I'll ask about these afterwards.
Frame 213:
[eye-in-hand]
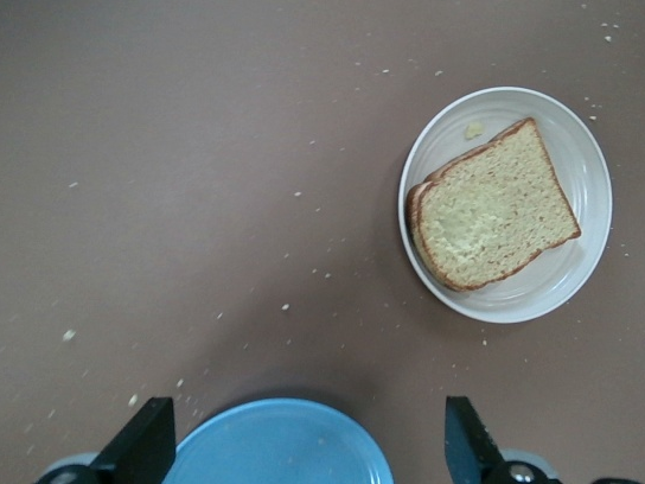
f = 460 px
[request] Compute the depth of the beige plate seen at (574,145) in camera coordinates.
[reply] 39.0 centimetres
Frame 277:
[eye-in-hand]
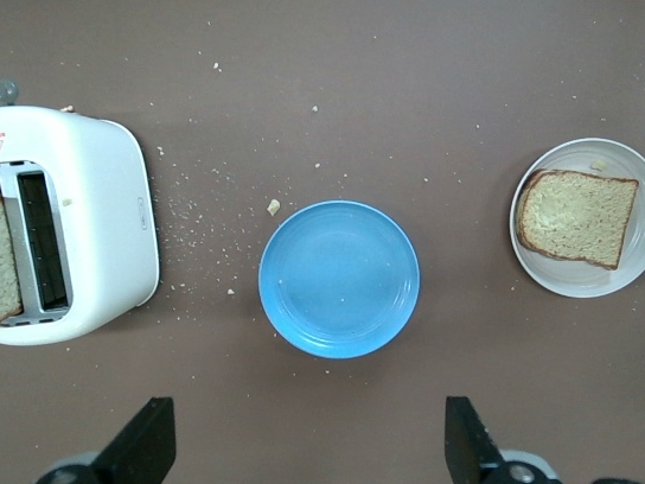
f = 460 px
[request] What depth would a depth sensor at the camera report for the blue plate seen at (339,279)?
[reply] 58.6 centimetres
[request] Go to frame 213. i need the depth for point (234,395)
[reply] 37.7 centimetres
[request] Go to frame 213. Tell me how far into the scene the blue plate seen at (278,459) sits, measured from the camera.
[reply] 37.7 centimetres
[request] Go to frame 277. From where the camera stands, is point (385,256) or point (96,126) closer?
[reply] point (96,126)
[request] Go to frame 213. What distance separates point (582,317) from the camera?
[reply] 42.2 centimetres
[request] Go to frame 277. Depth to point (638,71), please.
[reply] 54.9 centimetres
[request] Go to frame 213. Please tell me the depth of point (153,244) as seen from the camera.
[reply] 36.0 centimetres
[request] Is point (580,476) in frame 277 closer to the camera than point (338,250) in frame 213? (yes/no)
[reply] no
